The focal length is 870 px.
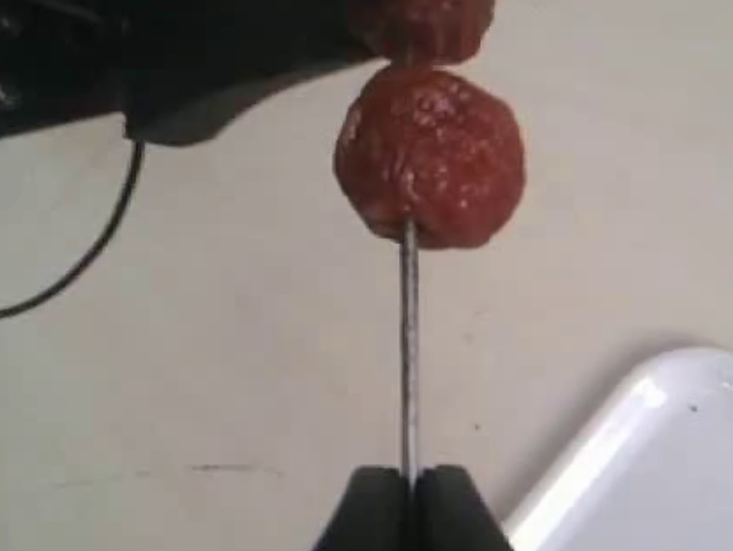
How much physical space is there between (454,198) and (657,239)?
26.4 cm

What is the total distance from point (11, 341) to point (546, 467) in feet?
1.42

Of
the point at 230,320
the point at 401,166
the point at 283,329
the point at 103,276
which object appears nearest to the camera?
the point at 401,166

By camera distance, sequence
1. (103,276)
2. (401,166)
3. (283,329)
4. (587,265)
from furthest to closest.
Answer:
(103,276)
(283,329)
(587,265)
(401,166)

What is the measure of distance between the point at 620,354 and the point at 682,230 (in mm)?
58

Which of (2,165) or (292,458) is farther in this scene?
(2,165)

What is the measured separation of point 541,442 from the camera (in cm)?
33.2

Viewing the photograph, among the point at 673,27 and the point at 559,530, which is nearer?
the point at 559,530

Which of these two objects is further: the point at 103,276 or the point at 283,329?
the point at 103,276

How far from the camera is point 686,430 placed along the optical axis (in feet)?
0.98

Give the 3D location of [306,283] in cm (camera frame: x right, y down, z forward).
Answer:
(-3.2, 0.4, 46.7)

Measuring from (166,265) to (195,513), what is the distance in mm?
186

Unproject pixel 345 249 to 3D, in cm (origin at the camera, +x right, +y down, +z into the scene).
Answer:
(-1.1, -1.4, 46.4)

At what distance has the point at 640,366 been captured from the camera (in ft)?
1.03

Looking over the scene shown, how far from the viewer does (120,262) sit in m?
0.59

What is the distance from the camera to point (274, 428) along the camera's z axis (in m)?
0.42

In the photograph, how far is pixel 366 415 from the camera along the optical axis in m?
0.39

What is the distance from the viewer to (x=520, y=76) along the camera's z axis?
0.46m

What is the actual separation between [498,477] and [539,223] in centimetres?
12.0

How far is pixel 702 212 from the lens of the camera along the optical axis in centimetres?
34.6

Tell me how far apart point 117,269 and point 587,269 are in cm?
34.5

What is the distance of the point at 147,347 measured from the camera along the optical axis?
52.3cm

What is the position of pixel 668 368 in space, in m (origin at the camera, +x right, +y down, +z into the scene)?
(0.109, 0.033, 0.310)
